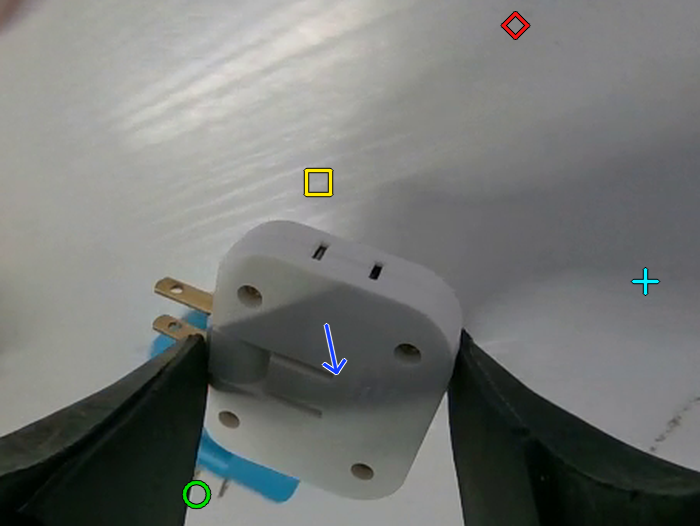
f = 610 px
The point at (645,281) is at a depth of 15.9 cm.
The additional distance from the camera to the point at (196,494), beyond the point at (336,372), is 11.0 cm.
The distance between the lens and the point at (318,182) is 17.5 cm.
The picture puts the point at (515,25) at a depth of 14.5 cm.
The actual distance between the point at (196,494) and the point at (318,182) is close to 14.4 cm.
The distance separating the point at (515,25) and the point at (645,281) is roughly 7.4 cm.
